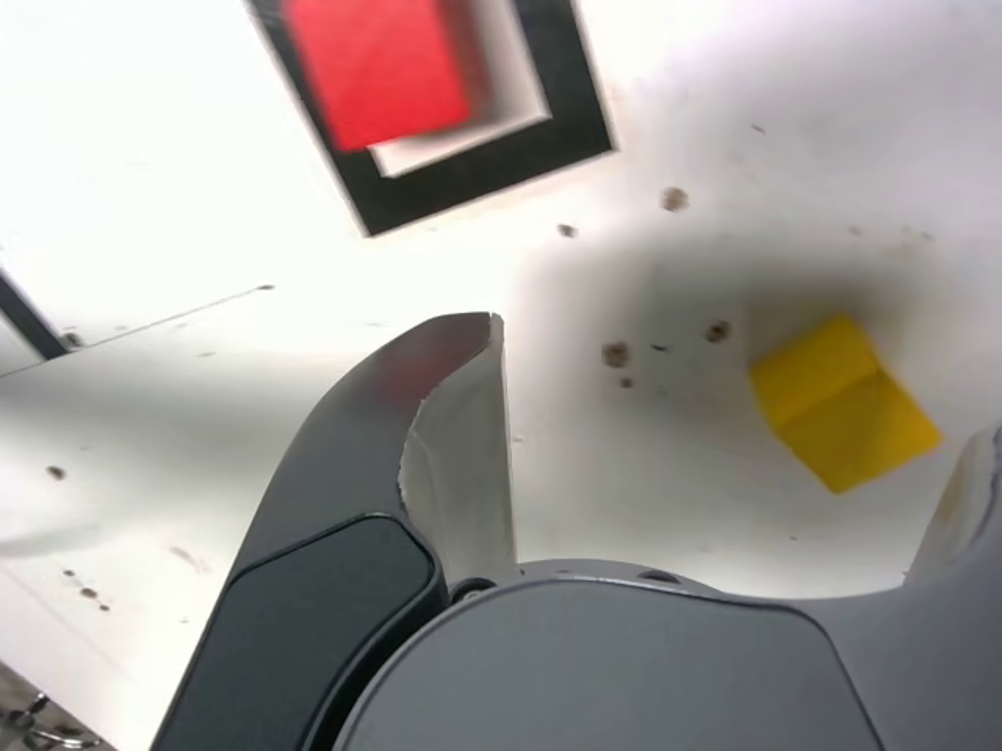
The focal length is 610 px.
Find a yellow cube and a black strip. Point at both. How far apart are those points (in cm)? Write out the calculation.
Yellow cube: pixel (836, 407), depth: about 19.8 cm
Black strip: pixel (572, 136), depth: about 20.3 cm
Offset across the image: about 12.4 cm
Depth offset = 20.3 - 19.8 = 0.5 cm
Straight-line distance = sqrt(offset across the image^2 + depth offset^2) = sqrt(12.4^2 + 0.5^2) = 12.4 cm
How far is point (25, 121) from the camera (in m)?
0.228
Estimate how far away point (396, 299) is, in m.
0.247
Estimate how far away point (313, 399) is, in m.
0.283
